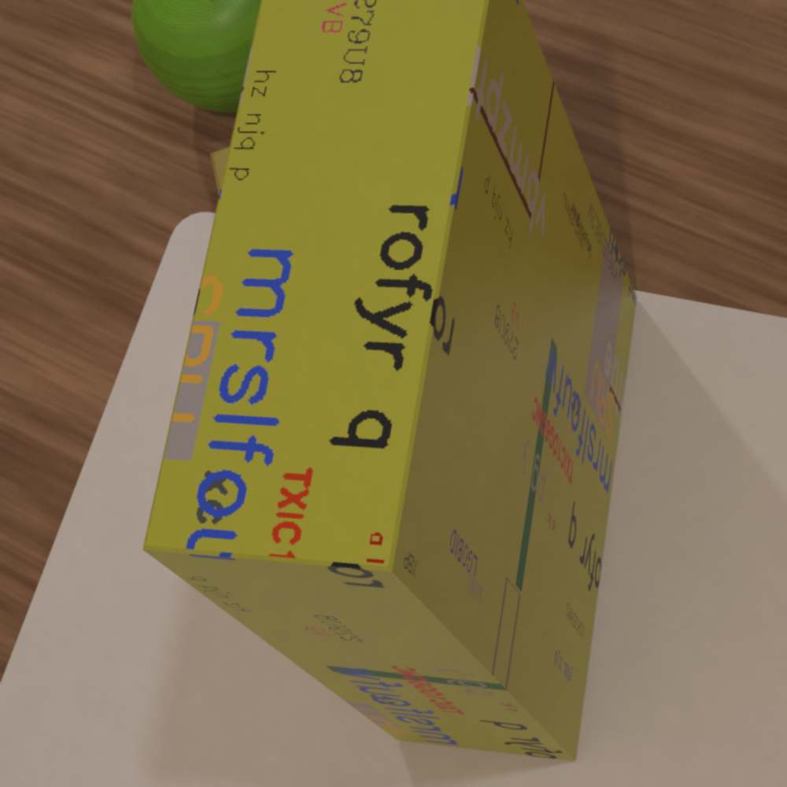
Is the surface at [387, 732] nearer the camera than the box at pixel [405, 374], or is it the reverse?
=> The box at pixel [405, 374].
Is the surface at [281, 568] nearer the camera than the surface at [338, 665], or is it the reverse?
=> The surface at [281, 568].
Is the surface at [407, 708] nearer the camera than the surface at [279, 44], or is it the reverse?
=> The surface at [279, 44].
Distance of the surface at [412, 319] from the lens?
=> ~41.3 centimetres.
